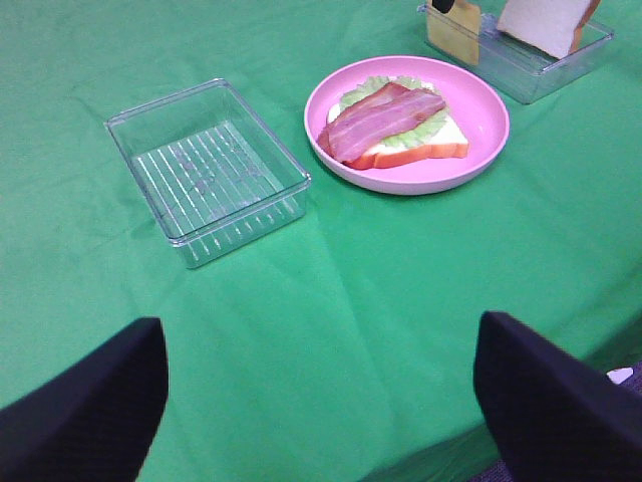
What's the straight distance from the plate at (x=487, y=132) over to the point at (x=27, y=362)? 18.5 inches
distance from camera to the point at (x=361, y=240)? 17.8 inches
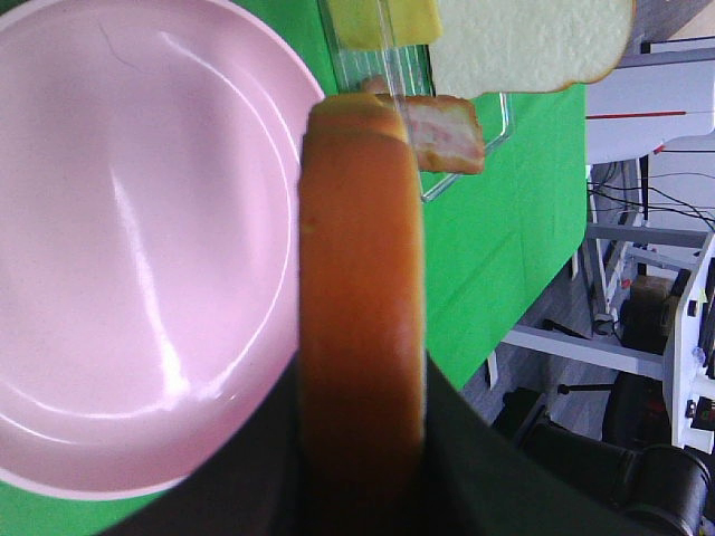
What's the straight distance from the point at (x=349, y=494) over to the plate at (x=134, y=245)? 7.7 inches
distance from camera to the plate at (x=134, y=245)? 9.5 inches
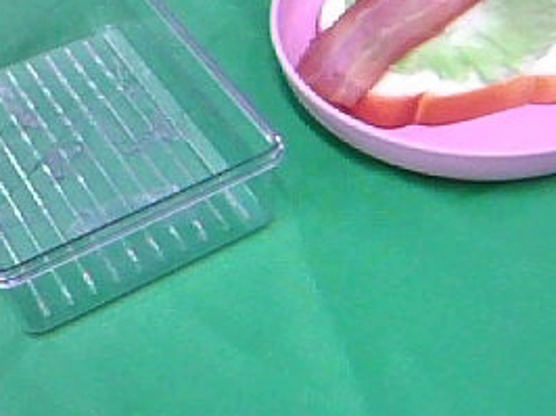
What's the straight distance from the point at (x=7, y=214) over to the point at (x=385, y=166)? 7.1 inches
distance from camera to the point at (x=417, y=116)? 19.6 inches
